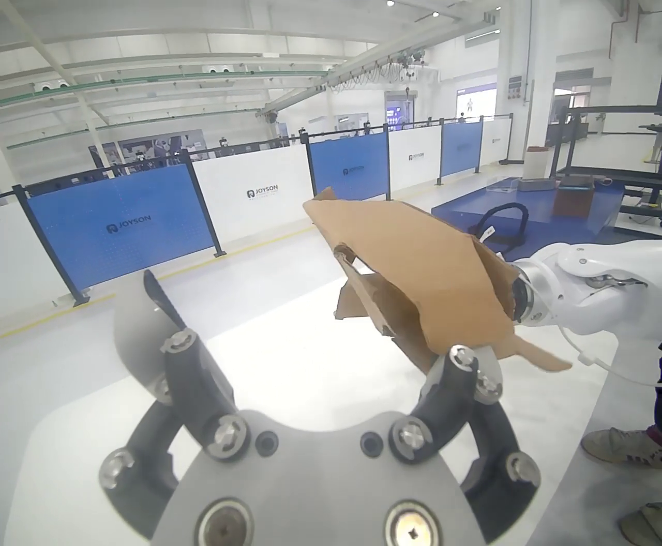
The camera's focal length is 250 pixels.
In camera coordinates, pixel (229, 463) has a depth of 0.05 m.
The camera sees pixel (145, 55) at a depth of 3.89 m.
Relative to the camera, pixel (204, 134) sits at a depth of 5.03 m.
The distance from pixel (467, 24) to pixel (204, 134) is 5.53 m.
